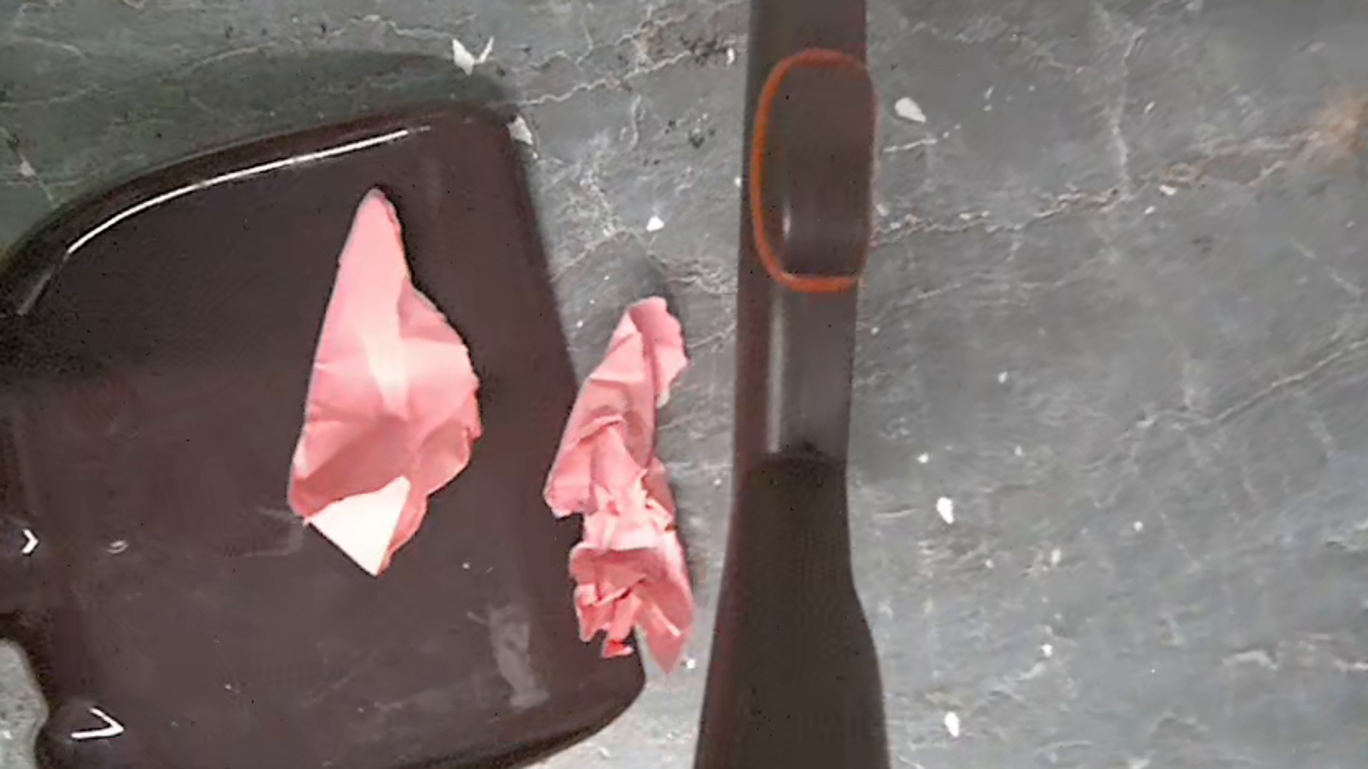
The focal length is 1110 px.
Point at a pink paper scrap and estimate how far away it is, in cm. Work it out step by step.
Location: (387, 437)
Endpoints: (313, 367), (477, 404)
Span in pixels = √((477 - 313)² + (404 - 367)²) = 168 px
True span ≈ 4.4 cm
Depth = focal length × true span / span in pixels = 1110 × 4.4 / 168 = 29.1 cm
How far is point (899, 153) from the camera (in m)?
0.31
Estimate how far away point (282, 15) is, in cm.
31.1
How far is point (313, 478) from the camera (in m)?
0.29
